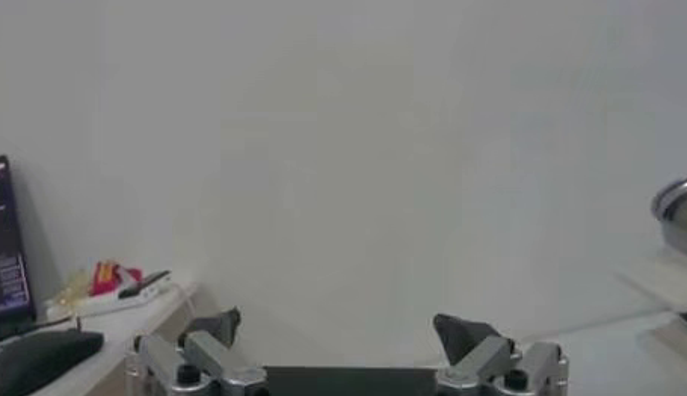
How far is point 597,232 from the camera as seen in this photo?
0.66 m

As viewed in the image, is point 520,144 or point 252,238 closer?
point 520,144

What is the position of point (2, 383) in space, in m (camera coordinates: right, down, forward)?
(-0.304, 0.164, 0.423)

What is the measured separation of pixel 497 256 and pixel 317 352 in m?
0.29

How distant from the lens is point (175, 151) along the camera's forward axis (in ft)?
2.29

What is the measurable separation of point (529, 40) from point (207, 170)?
0.46m

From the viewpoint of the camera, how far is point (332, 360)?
71.7 centimetres

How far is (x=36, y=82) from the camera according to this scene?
0.70 meters

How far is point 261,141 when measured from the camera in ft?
2.24

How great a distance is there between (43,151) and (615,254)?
818 millimetres

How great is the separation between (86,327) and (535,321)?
0.58 metres

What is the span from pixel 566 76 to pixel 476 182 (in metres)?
0.17

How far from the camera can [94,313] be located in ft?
2.12

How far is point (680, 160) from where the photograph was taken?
63.6 cm

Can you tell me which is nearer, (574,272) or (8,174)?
(574,272)

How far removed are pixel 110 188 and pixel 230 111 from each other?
0.22 meters

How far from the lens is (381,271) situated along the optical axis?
0.69 m

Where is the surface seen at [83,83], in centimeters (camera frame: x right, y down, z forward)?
(-37.6, -16.5, 69.8)

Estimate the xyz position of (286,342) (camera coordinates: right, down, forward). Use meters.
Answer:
(-0.084, 0.210, 0.721)

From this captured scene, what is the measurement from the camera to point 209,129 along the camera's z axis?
0.69 meters

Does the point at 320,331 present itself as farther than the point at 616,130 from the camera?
Yes
